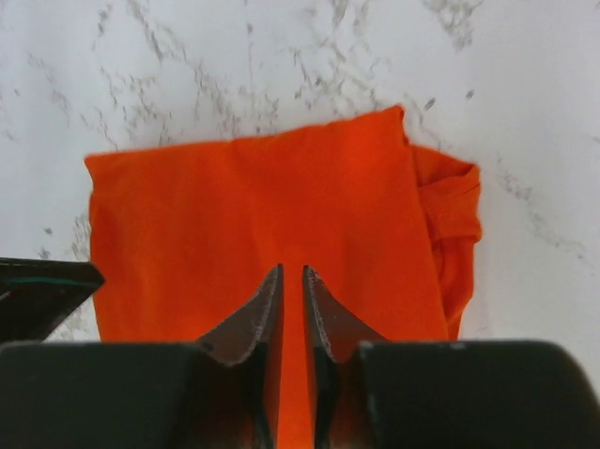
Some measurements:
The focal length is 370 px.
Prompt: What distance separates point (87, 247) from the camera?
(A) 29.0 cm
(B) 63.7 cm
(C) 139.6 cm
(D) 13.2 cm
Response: A

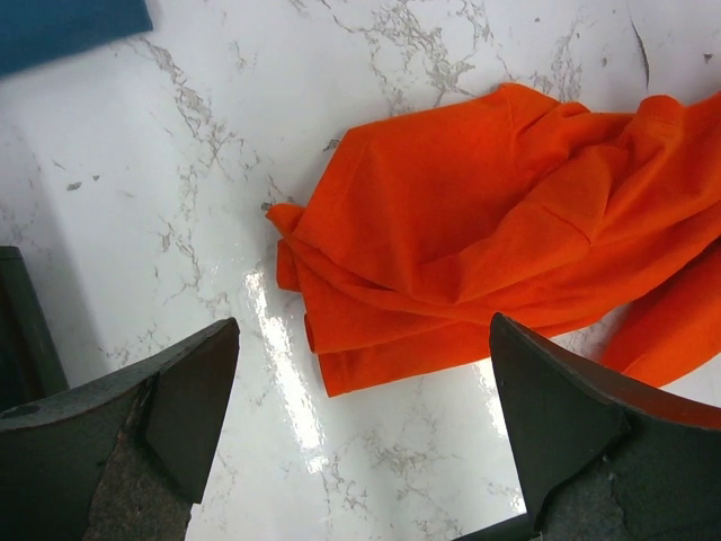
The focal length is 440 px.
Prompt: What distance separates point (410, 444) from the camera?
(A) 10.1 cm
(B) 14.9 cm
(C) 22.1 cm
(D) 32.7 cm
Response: D

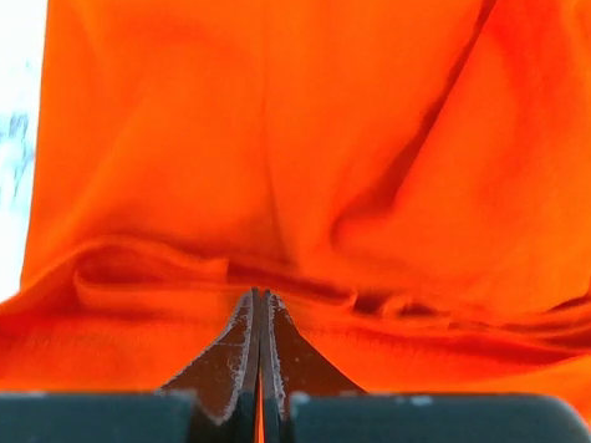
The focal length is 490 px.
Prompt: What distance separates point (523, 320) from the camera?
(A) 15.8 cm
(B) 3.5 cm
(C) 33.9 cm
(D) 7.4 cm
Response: A

